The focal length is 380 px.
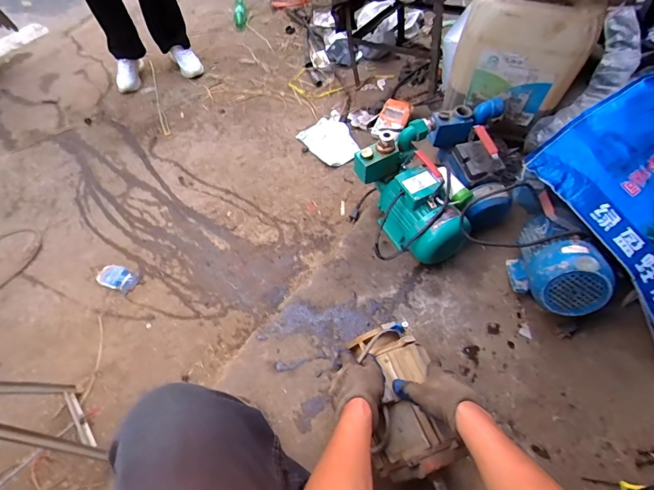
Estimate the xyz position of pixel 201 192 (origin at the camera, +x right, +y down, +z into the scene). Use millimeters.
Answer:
(-439, -181, 1310)

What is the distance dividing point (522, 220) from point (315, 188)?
2.022 ft

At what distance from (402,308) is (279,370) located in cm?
30.7

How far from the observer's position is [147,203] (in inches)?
51.27

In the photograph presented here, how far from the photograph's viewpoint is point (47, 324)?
1047 mm

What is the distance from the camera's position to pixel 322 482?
39.6cm

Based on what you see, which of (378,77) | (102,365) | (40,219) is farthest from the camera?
(378,77)

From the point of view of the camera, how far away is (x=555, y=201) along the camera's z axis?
2.558 feet

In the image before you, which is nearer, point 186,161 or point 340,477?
point 340,477

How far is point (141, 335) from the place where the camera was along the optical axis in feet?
3.28

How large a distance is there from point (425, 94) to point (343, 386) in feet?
4.23

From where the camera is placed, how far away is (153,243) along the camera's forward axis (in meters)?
1.19

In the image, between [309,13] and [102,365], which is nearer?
[102,365]

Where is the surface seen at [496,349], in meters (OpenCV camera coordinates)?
(0.359, 0.223, 0.827)

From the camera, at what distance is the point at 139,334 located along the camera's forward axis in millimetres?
1002

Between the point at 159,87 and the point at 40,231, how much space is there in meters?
0.85

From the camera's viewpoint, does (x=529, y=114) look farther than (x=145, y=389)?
Yes

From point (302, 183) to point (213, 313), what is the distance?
0.52 m

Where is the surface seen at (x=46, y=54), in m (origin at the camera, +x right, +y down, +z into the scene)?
(-1.434, -0.975, 1.899)

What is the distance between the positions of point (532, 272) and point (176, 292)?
35.07 inches

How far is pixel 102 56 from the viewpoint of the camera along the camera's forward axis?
6.110 feet

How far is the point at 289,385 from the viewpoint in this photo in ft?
2.61

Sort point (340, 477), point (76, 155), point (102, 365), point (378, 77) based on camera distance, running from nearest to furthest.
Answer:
point (340, 477) < point (102, 365) < point (76, 155) < point (378, 77)
